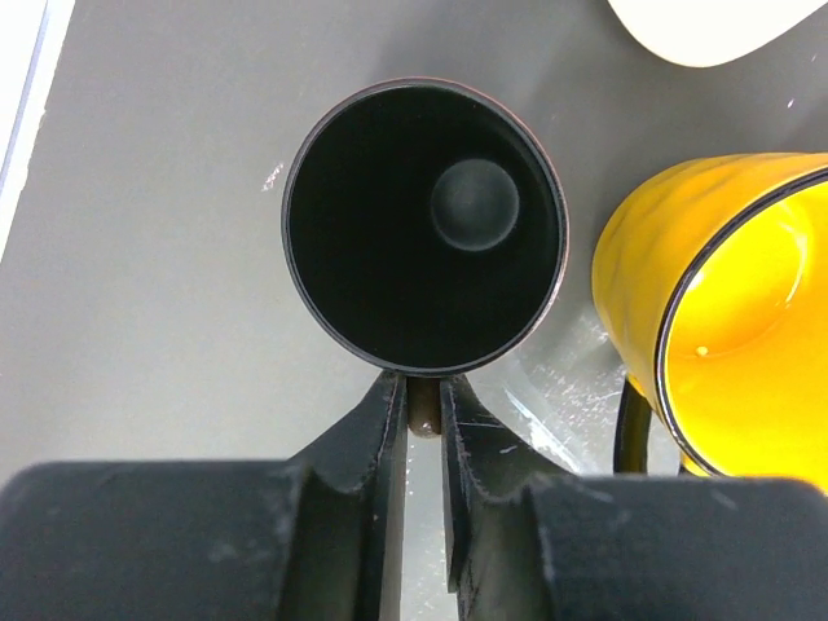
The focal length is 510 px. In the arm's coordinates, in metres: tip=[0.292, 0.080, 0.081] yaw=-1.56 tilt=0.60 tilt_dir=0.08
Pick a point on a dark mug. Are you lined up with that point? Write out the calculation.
Dark mug: at (423, 239)
Going straight down, the gripper lands at: (423, 376)
Gap right in the picture ≈ -0.002 m
Gap up in the picture ≈ 0.034 m
Picture right, in the arm's axes = (cos(yaw), sin(yaw)) = (cos(-1.56), sin(-1.56)) = (0.011, -1.000)
Picture up, in the arm's axes = (-sin(yaw), cos(yaw)) = (1.000, 0.011)
Move = gap right × picture right + gap up × picture up = -0.002 × (0.011, -1.000) + 0.034 × (1.000, 0.011) = (0.034, 0.002) m
Goal = tip + move = (0.292, 0.080) + (0.034, 0.002) = (0.326, 0.082) m
Distance to move = √(0.034² + 0.002²) = 0.034 m
Lined up (within 0.02 m)? 0.034 ≥ 0.02, so no
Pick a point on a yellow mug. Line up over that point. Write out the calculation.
Yellow mug: at (725, 325)
Going straight down, the gripper lands at: (423, 376)
Gap right in the picture ≈ 0.117 m
Gap up in the picture ≈ -0.002 m
Picture right, in the arm's axes = (cos(yaw), sin(yaw)) = (cos(-1.56), sin(-1.56)) = (0.011, -1.000)
Picture up, in the arm's axes = (-sin(yaw), cos(yaw)) = (1.000, 0.011)
Move = gap right × picture right + gap up × picture up = 0.117 × (0.011, -1.000) + (-0.002) × (1.000, 0.011) = (-0.001, -0.117) m
Goal = tip + move = (0.292, 0.080) + (-0.001, -0.117) = (0.291, -0.037) m
Distance to move = √((-0.001)² + (-0.117)²) = 0.117 m
Lined up already (within 0.02 m)? 0.117 ≥ 0.02, so no
